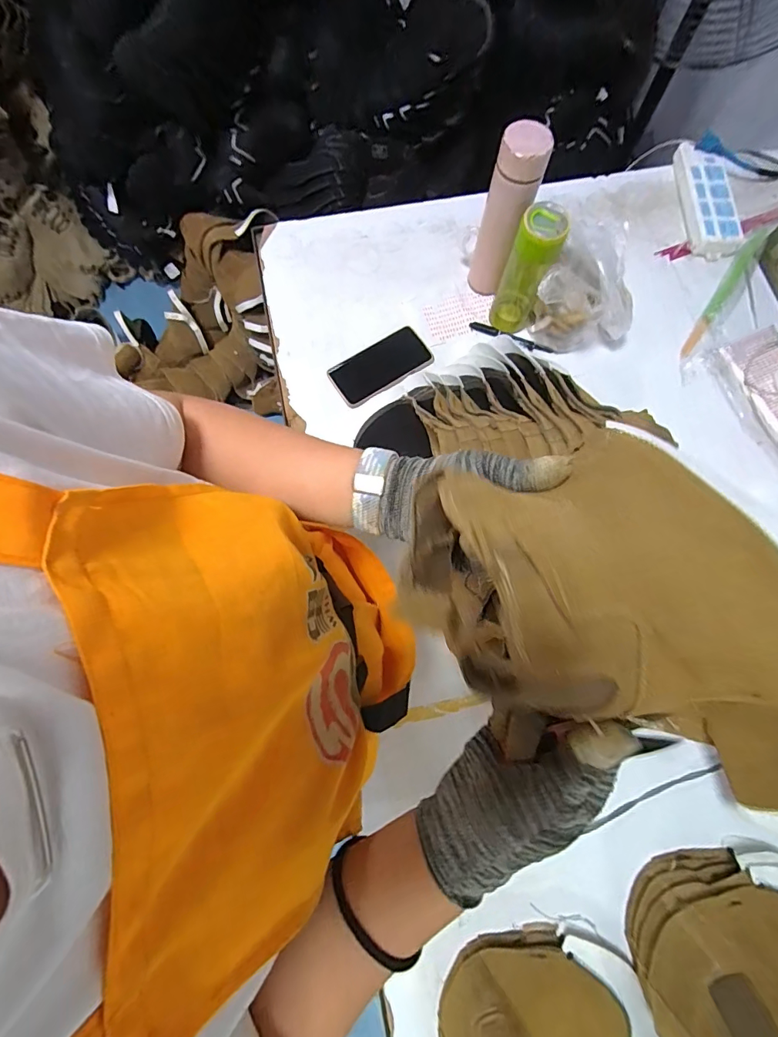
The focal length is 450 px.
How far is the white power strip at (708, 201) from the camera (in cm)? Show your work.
Endpoints: (689, 143), (716, 259)
True size ≈ 21.7 cm
Size in the image = √((716 - 689)² + (259 - 143)²) = 119 px
Distance = focal length × true size / size in the image = 450 × 21.7 / 119 = 82.1 cm
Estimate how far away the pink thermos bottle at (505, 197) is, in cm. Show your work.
Endpoints: (534, 121), (477, 294)
True size ≈ 27.0 cm
Size in the image = √((534 - 477)² + (294 - 121)²) = 182 px
Distance = focal length × true size / size in the image = 450 × 27.0 / 182 = 66.8 cm
